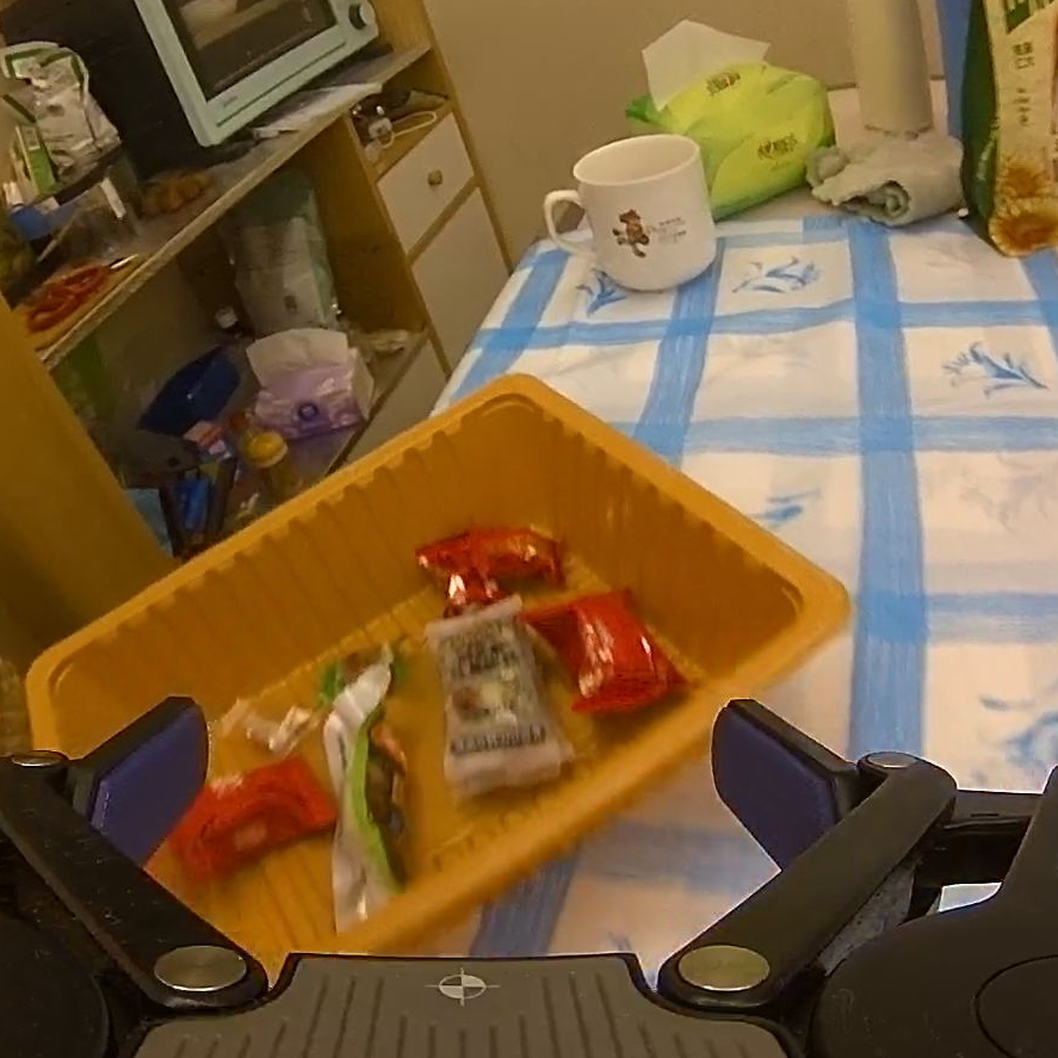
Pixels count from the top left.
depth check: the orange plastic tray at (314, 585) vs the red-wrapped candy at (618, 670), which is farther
orange plastic tray
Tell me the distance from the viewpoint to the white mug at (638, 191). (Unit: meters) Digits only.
0.515
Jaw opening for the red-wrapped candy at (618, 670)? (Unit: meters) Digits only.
0.033
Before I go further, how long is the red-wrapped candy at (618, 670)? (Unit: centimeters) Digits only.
4.9
